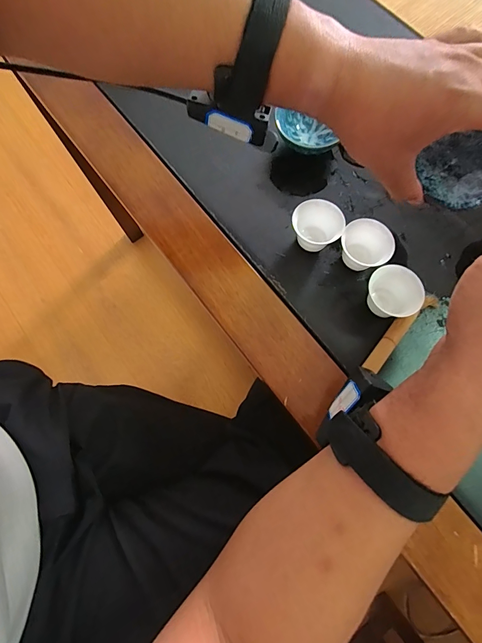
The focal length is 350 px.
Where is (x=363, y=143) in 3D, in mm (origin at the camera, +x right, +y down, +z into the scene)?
(94, -135, 268)

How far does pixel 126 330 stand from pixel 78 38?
942 millimetres

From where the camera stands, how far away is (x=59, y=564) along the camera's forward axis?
34.7cm

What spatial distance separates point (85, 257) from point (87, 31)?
3.473ft

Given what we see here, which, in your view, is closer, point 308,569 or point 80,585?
point 308,569

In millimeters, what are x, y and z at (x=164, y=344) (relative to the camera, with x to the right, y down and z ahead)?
(-237, 71, 1100)

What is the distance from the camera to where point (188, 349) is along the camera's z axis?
1.099 m

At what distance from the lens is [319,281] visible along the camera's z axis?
0.377 m

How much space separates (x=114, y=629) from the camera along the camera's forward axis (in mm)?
296

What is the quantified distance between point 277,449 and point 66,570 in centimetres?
23.8

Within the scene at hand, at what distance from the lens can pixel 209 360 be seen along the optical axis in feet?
3.576

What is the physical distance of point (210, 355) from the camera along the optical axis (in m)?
1.093

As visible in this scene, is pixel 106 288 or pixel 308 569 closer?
pixel 308 569

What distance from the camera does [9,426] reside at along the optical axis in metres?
0.390

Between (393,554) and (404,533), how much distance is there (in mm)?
19

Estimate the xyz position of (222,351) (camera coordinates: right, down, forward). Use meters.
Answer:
(-0.056, 0.092, 1.092)

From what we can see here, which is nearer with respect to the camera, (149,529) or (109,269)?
(149,529)

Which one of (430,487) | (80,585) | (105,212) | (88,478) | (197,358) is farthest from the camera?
(105,212)

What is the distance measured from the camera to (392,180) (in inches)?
11.54

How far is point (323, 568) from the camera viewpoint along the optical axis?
0.216 metres

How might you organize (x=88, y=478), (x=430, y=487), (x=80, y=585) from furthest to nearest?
(x=88, y=478), (x=80, y=585), (x=430, y=487)

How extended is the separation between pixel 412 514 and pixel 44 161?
1.513 meters

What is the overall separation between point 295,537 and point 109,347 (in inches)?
38.38
